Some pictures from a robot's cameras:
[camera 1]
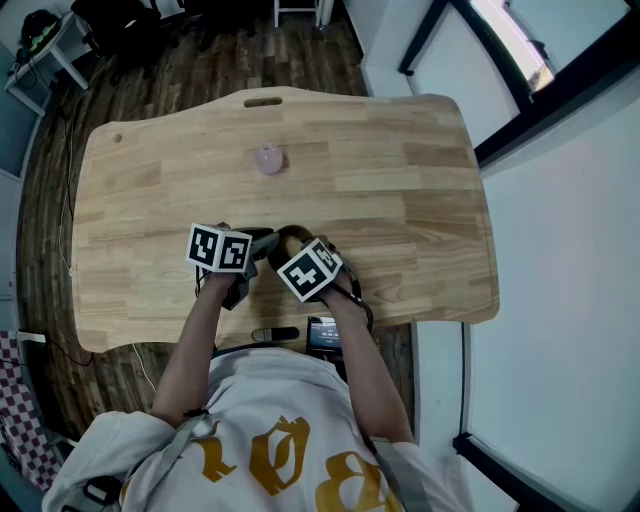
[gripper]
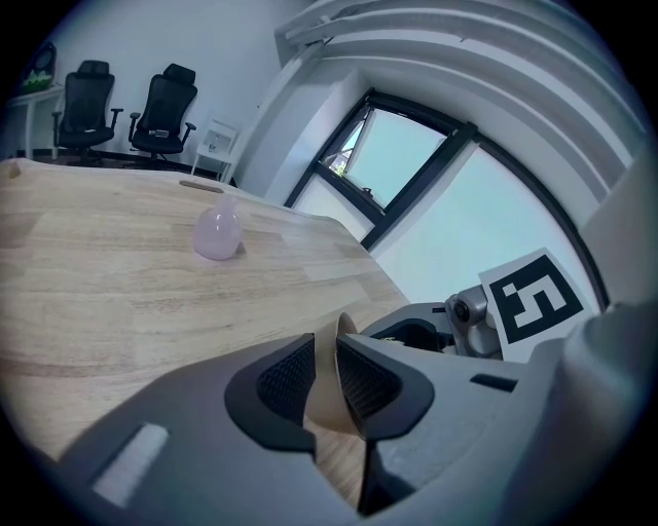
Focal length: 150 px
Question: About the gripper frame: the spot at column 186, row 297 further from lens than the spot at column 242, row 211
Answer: Nope.

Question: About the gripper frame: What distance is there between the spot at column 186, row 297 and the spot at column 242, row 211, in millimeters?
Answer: 273

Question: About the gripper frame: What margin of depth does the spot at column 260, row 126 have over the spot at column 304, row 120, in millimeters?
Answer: 370

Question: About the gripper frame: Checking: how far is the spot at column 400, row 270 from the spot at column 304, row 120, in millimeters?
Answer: 1444

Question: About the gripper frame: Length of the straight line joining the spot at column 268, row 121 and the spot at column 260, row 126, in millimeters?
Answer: 117

